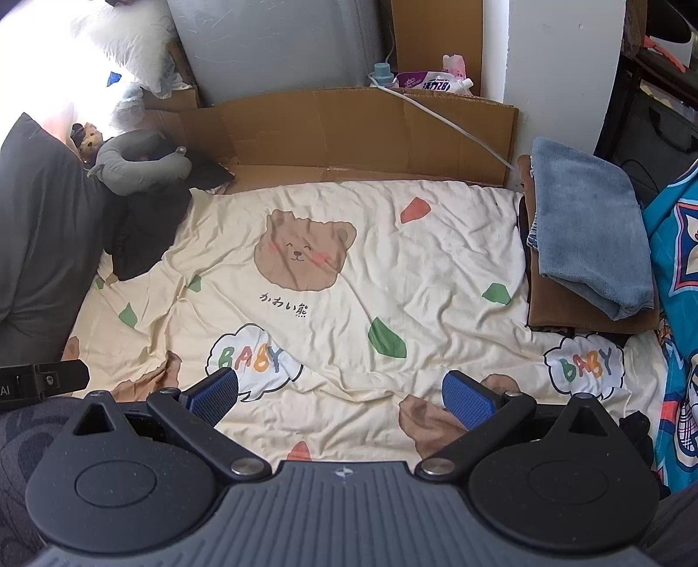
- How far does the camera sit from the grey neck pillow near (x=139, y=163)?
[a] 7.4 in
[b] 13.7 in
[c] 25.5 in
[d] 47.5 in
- c
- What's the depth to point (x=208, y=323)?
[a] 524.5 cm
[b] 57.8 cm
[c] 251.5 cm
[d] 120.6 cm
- b
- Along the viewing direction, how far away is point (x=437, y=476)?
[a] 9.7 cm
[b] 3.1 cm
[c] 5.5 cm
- c
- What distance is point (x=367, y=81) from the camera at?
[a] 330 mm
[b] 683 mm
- b
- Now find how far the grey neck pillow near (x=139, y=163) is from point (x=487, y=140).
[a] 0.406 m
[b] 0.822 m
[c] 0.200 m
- b
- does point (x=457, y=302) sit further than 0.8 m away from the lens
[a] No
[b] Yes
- a
